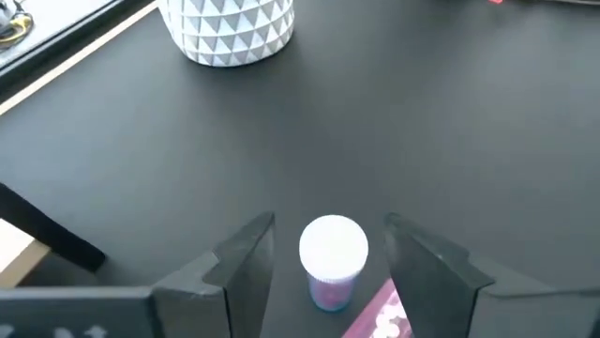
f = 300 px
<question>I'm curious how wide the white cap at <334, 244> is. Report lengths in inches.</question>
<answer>1.0 inches</answer>
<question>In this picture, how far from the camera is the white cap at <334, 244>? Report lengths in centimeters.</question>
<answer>11.7 centimeters</answer>
